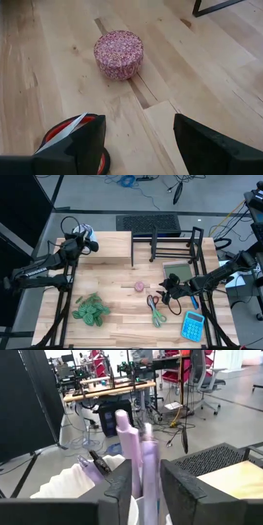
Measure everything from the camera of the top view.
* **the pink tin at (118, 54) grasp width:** 5.9cm
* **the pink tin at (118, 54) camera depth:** 19.5cm
